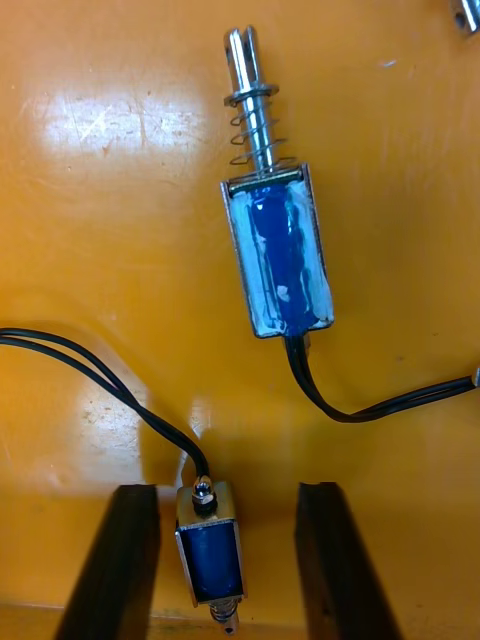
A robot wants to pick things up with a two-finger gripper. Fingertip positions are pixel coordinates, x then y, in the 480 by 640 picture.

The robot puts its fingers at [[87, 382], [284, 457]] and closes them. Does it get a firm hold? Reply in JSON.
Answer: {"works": false, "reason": "misses"}

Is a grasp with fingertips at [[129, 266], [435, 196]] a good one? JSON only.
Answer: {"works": true}

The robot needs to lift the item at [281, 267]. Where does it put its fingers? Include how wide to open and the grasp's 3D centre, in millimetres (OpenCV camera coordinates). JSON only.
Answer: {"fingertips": [[191, 292], [376, 243]], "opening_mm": 39, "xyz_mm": [10, -9, 82]}

